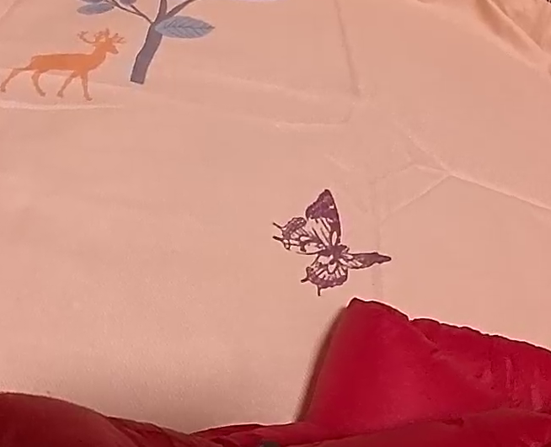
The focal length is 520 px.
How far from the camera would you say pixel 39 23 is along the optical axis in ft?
1.006

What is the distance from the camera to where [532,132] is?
15.23 inches

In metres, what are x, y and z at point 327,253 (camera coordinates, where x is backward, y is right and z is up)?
(-0.246, 0.025, -0.014)

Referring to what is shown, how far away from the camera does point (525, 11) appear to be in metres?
0.484

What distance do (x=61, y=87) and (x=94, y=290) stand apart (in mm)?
135

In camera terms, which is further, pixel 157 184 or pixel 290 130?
pixel 290 130

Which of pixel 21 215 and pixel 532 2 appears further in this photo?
pixel 532 2

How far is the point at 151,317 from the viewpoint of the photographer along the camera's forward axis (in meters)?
0.200

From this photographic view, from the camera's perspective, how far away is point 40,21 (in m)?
0.309

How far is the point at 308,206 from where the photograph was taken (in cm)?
26.1

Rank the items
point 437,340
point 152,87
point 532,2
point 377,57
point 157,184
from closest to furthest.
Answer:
point 437,340 < point 157,184 < point 152,87 < point 377,57 < point 532,2

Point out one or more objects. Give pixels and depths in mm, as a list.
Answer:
- pink bedspread (132, 161): 248 mm

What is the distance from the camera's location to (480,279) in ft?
0.875

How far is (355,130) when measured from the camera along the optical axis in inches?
12.27

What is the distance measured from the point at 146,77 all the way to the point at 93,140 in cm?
6.2

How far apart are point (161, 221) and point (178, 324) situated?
0.052m

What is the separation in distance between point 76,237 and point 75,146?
0.058 meters

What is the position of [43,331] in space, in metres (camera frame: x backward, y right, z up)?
(-0.183, -0.089, -0.039)
